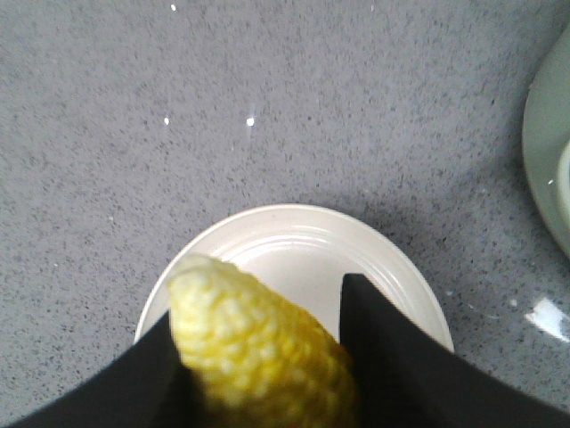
Input: Point x=426, y=56 vs point x=355, y=384: how much deeper into the scene is the first in centimeters? Leave out the unit.
Output: 25.0
Input: Can you tell how far point x=30, y=114 is from the camera in centimeters? Leave out the unit.
Output: 41.5
Input: Is the distance from the camera to point x=337, y=292 greater than the distance to point x=422, y=386? (yes/no)
Output: Yes.
Input: Distance of point x=520, y=275 from the lens in centimeters? Leave out the unit.
Output: 28.7
Input: What distance is point x=521, y=63 from the camera at in centimeters? Leave out the unit.
Output: 33.5
Input: For the log: distance between point x=422, y=386 and point x=521, y=63 in centimeters? Leave out the unit.
Output: 33.7
Input: Point x=520, y=275 is how far from point x=355, y=384 in centimeters? Leave out the unit.
Output: 22.9
